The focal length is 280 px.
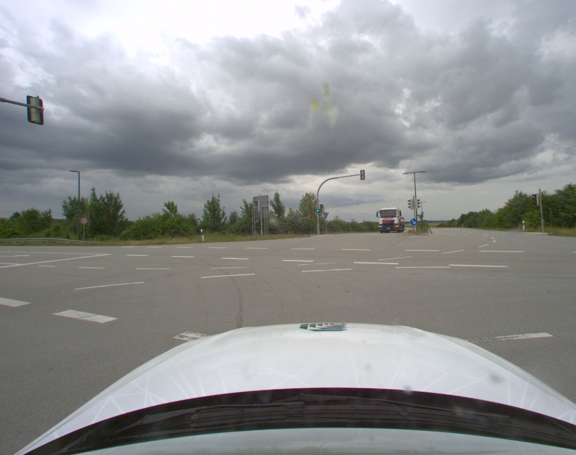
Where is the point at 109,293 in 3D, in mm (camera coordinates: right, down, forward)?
(-3952, 1444, 6943)

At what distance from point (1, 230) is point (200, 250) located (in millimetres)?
46863

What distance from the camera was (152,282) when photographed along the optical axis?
8034 mm

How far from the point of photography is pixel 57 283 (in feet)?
28.7

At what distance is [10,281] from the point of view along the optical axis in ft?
31.3

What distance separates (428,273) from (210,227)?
98.6 ft

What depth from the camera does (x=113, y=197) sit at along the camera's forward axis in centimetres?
3725

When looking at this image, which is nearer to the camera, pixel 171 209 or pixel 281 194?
pixel 171 209

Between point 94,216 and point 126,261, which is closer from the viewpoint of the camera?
point 126,261

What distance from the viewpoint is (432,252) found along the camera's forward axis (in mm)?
10955

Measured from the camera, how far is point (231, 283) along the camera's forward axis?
289 inches

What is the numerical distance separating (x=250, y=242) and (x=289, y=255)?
959 cm

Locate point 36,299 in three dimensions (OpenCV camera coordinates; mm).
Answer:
(-5374, 1516, 6871)

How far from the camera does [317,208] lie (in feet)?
118

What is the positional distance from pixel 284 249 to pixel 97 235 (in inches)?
1207

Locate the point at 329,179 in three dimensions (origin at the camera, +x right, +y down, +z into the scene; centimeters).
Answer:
(449, -504, 2975)

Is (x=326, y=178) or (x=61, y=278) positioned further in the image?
(x=326, y=178)

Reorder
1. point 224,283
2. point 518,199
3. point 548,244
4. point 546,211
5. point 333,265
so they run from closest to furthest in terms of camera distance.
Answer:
point 224,283 → point 333,265 → point 548,244 → point 546,211 → point 518,199

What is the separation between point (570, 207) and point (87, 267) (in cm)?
3528

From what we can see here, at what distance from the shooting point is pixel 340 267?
8664 millimetres

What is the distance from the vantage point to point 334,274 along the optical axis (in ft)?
25.2

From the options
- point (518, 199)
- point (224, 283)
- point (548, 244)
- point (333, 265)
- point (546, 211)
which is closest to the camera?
point (224, 283)

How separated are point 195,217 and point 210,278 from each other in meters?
28.1
